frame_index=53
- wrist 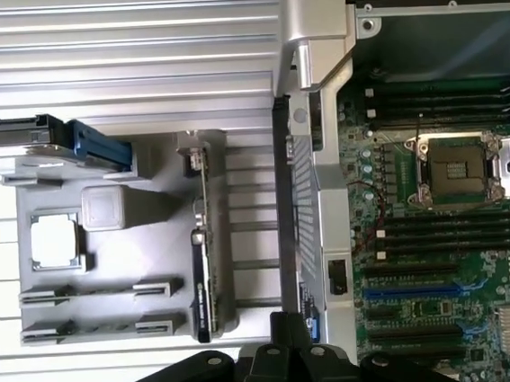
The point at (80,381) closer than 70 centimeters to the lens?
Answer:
yes
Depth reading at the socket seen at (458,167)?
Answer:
35.0 centimeters
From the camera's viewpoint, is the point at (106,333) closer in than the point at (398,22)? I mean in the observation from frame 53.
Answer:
no
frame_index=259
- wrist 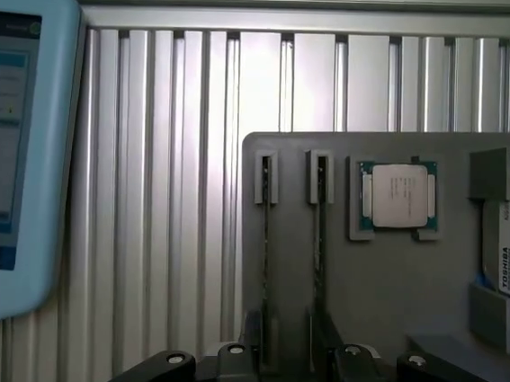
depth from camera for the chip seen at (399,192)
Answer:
23.5 centimeters
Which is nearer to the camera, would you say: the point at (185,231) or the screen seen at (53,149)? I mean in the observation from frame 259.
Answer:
the screen seen at (53,149)
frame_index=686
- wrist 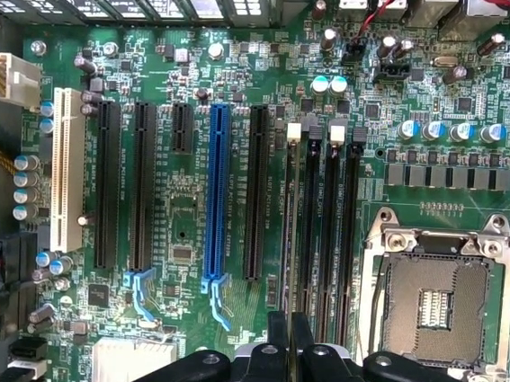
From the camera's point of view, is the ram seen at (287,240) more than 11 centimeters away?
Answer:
yes
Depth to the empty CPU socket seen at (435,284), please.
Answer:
18.1 centimeters
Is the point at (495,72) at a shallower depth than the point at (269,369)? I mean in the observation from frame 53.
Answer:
no
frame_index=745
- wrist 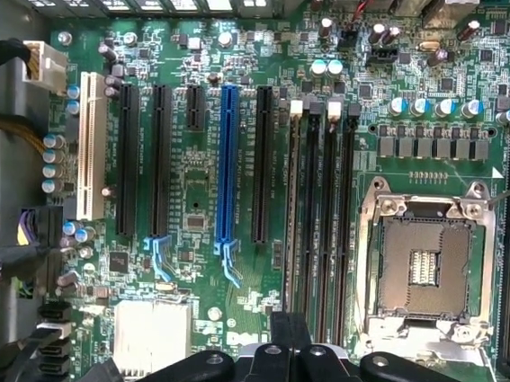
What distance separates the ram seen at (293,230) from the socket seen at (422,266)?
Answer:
7.7 centimeters
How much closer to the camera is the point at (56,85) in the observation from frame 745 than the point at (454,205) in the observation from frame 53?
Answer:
13.8 centimeters
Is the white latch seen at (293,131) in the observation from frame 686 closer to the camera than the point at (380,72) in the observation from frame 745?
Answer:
yes
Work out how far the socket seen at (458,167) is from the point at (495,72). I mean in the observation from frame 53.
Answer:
9.8 centimeters
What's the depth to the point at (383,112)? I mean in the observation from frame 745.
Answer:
20.4 centimeters
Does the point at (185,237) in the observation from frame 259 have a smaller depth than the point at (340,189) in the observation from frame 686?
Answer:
no
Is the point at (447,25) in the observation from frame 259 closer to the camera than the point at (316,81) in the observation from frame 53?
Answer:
no
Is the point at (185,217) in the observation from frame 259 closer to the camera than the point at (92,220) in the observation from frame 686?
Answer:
no
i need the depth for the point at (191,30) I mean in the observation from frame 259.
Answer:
26.1 centimeters
